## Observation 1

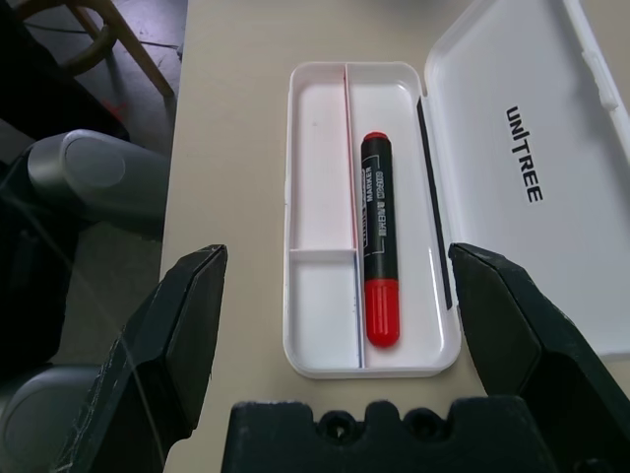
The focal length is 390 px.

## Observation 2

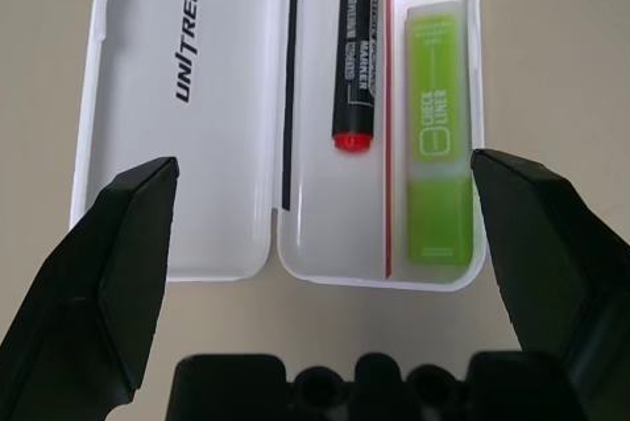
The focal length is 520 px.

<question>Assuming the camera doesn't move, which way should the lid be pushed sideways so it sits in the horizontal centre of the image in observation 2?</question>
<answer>right</answer>
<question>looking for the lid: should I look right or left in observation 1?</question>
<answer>right</answer>
